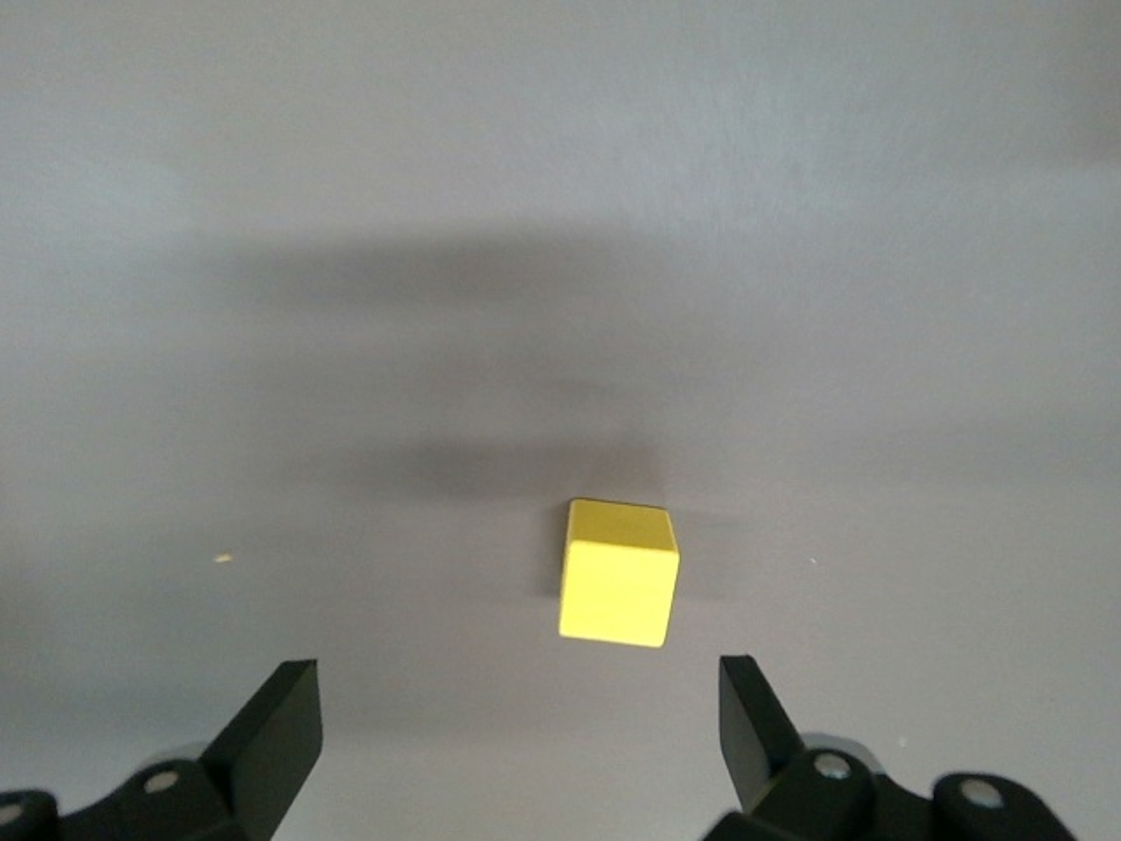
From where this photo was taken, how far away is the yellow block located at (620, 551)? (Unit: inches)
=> 11.2 inches, roughly.
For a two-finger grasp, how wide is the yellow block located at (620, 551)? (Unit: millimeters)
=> I'd say 46 millimeters.
